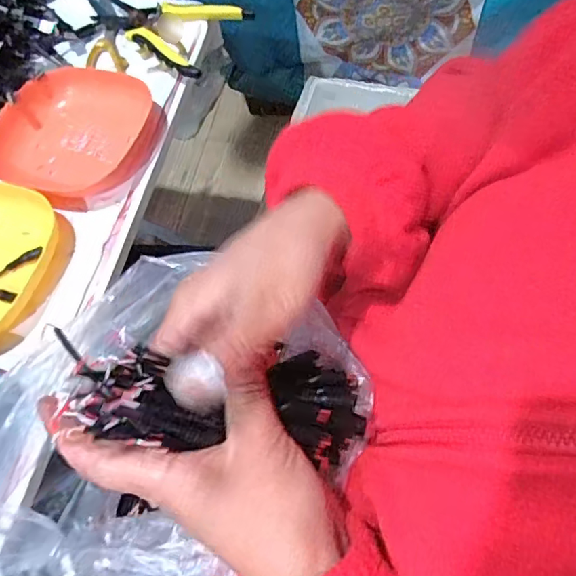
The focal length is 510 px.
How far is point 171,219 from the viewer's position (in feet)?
3.607

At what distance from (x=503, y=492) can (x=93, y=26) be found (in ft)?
1.933

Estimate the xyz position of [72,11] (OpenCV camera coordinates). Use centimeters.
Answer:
(-23.7, -31.2, 57.8)

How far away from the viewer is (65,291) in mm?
455

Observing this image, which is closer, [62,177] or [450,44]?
[62,177]

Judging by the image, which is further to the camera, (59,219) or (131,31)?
(131,31)

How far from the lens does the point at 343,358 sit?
0.324 m

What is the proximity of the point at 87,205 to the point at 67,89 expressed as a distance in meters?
0.130

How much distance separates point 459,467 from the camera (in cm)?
22.9

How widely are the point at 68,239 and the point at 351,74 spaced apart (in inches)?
26.47

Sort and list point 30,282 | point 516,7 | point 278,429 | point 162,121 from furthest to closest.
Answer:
point 516,7 > point 162,121 > point 30,282 > point 278,429

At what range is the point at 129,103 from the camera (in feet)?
1.637

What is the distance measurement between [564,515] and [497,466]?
0.100ft

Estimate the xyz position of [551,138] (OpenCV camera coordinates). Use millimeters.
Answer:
(145, -82, 255)

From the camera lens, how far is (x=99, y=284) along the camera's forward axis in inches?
17.72

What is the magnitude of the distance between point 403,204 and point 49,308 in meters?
0.314

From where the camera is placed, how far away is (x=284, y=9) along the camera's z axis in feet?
2.683

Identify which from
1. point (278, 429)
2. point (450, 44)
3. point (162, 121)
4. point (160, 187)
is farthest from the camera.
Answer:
point (160, 187)

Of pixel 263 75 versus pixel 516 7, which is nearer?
pixel 516 7

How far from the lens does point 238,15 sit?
542mm

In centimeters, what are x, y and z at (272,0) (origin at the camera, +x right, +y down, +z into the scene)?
(-2.5, -47.7, 80.3)

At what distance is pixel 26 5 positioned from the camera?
573 mm

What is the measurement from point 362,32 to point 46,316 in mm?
685
